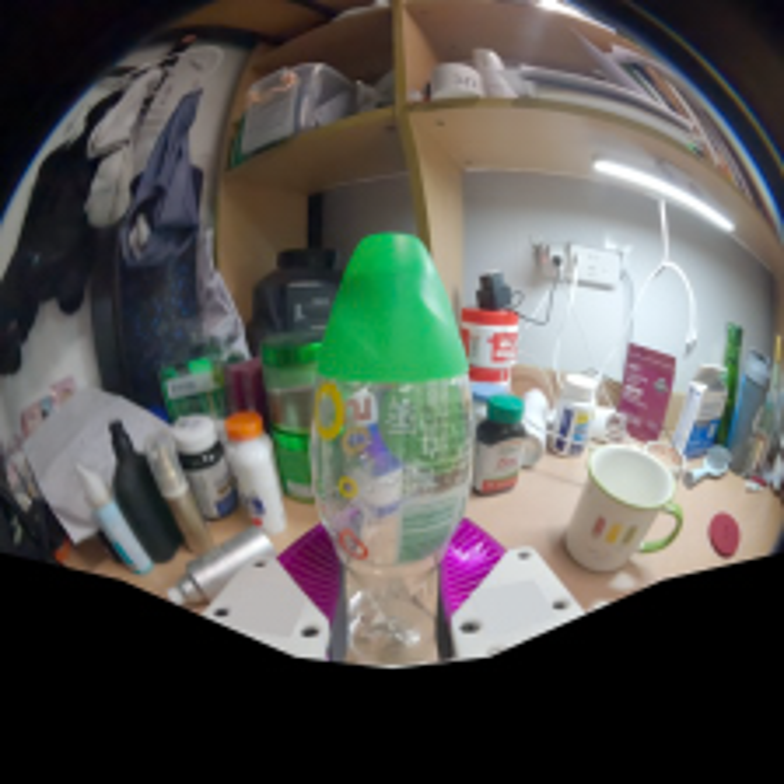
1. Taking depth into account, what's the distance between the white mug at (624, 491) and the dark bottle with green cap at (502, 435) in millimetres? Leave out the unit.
152
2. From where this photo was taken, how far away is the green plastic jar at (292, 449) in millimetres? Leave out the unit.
288
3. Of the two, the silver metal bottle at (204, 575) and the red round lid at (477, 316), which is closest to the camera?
silver metal bottle
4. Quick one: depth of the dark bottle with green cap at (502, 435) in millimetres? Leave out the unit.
298
